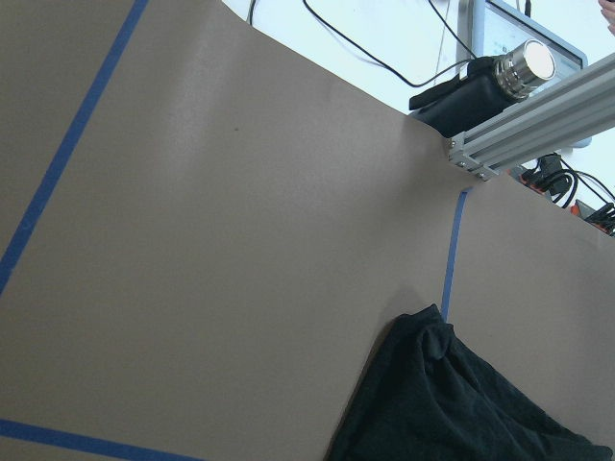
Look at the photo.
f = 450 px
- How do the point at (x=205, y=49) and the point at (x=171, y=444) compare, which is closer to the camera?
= point at (x=171, y=444)
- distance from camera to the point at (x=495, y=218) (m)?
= 0.561
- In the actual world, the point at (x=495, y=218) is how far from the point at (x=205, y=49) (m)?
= 0.392
